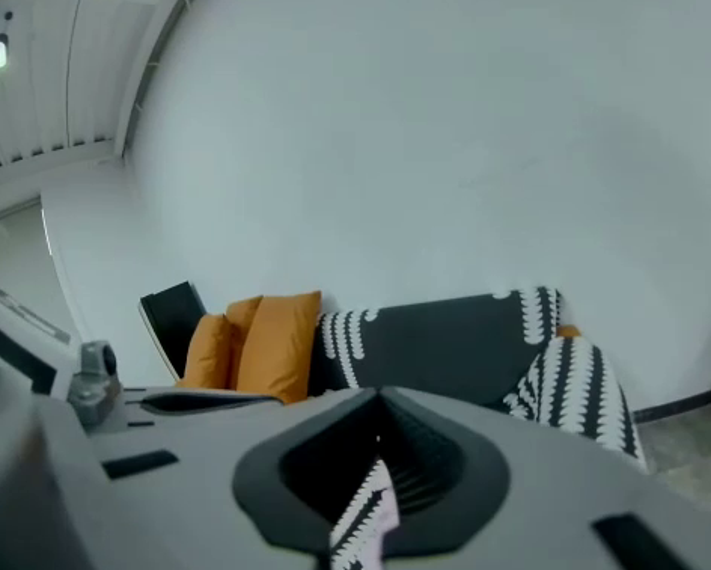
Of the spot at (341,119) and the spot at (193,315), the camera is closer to the spot at (341,119).
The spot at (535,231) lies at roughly 43.4 cm from the camera.
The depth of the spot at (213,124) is 88.2 cm.
